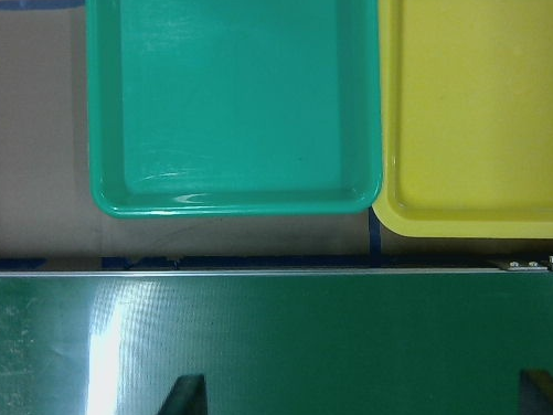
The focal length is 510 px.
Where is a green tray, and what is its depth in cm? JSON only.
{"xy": [234, 83], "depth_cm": 45.4}
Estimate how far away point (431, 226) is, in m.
0.430
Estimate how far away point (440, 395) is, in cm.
39.1
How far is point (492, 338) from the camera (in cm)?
39.1
